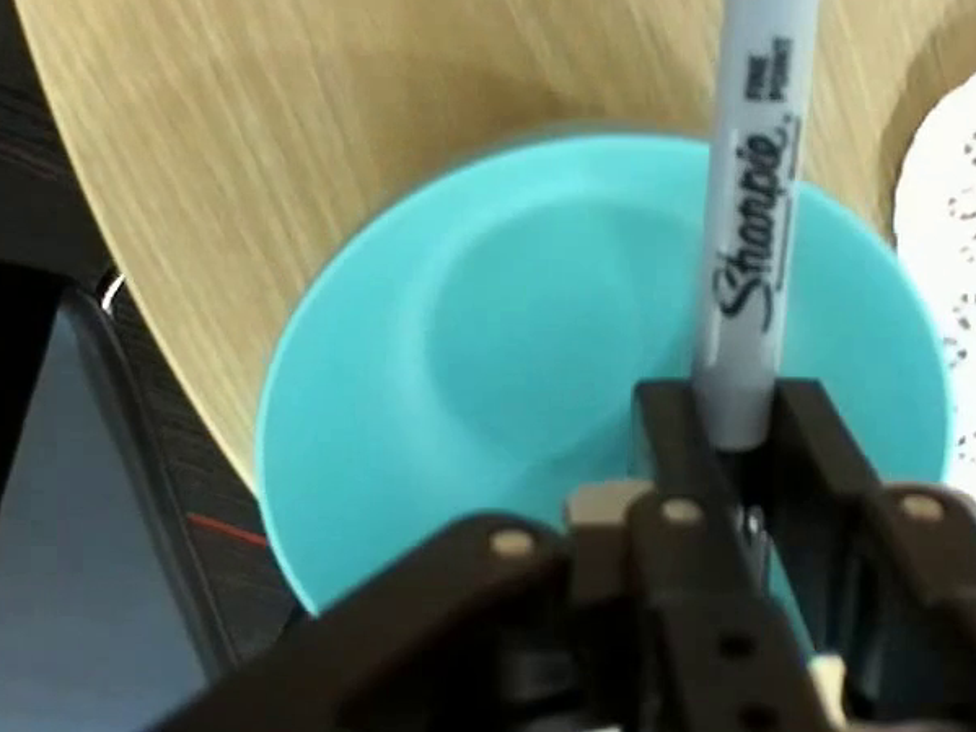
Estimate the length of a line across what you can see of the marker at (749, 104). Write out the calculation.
Physical span ≈ 1.0 cm
Edge pixels: (718, 101), (805, 110)
Span in the image = sqrt((805 - 718)^2 + (110 - 101)^2) = 87 px
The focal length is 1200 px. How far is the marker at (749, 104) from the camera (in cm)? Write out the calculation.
Depth = focal length * physical span / span in the image = 1200 * 1.0 / 87 = 13.8 cm
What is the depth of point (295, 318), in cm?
25.1
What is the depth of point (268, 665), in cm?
10.1
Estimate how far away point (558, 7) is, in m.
0.303
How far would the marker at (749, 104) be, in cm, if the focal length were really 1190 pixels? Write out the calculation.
Depth = focal length * physical span / span in the image = 1190 * 1.0 / 87 = 13.7 cm
